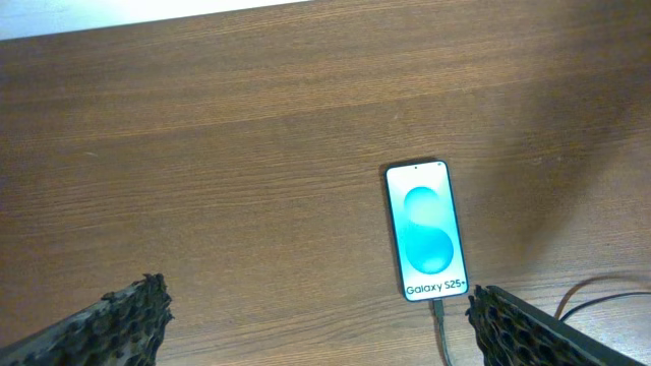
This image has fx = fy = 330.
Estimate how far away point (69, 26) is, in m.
0.419
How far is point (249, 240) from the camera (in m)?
0.397
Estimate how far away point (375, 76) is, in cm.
42.3
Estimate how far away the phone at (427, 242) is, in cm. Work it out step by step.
Actual size ≈ 15.8 cm
Edges: (414, 164), (437, 297)
Size in pixels = √((437 - 414)² + (297 - 164)²) = 135 px
Depth = focal length × actual size / size in pixels = 330 × 15.8 / 135 = 38.6 cm
